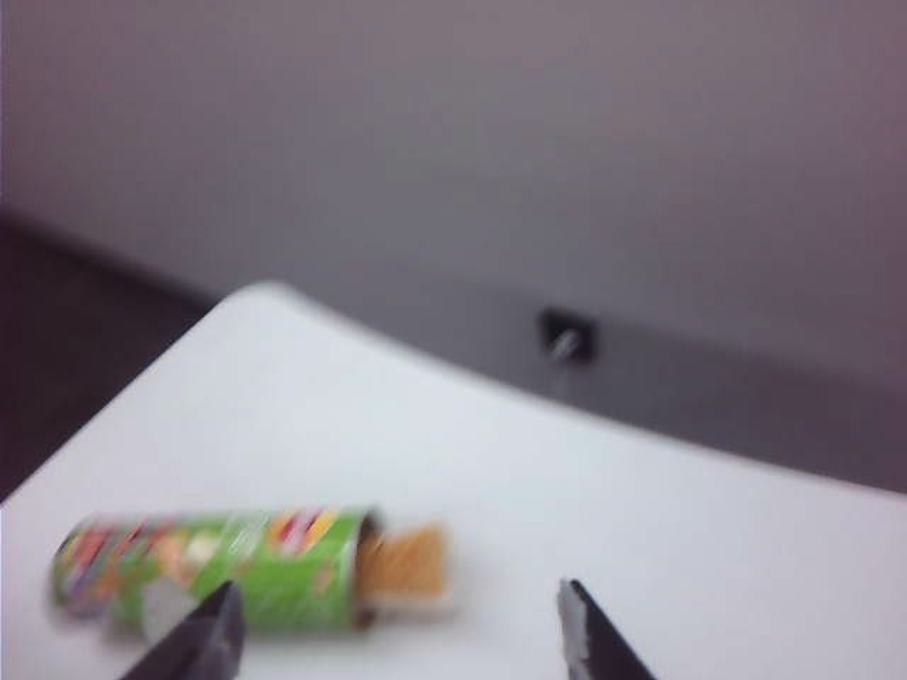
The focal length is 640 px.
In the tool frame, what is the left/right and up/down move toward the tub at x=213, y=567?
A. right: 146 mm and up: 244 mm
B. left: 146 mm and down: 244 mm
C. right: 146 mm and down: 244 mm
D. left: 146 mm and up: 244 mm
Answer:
B. left: 146 mm and down: 244 mm
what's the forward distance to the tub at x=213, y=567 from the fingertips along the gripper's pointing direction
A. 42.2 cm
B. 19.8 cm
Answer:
B. 19.8 cm
